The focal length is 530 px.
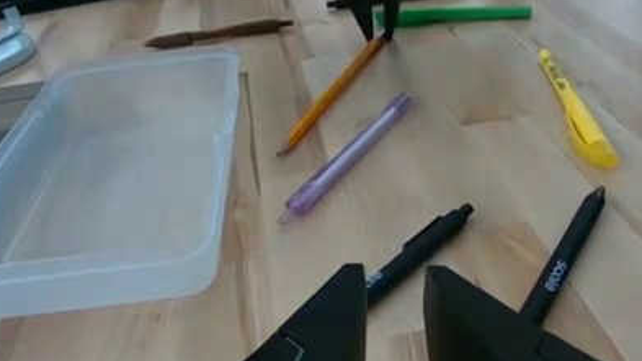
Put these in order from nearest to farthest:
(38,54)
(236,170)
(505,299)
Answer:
(505,299), (236,170), (38,54)

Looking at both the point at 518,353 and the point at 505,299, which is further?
the point at 505,299

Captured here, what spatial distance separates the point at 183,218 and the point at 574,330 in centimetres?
21.5

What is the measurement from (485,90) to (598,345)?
21.4cm

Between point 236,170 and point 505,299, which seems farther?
point 236,170

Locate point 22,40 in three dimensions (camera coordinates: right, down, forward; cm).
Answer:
(-31.1, -14.6, 56.7)

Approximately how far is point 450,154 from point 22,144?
0.271 m

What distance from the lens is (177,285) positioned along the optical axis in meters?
0.257

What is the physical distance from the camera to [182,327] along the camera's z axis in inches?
9.85

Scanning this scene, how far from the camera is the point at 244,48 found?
0.496 m

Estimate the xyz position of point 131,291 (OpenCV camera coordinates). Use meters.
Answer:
(-0.091, 0.054, 0.259)

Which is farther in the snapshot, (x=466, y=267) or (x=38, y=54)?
(x=38, y=54)

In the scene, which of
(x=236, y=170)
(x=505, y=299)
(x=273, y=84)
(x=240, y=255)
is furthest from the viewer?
(x=273, y=84)

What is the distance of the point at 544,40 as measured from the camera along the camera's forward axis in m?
0.428

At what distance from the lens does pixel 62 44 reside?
0.571m

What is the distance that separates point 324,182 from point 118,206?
12.9 cm

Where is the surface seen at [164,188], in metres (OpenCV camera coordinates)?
(-0.099, 0.005, 0.339)

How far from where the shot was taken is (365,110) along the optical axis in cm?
38.1

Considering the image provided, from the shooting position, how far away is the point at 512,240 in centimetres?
26.0

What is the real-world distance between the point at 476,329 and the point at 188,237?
244mm

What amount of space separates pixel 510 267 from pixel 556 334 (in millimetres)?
40

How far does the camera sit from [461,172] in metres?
0.308

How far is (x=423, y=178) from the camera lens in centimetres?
31.0
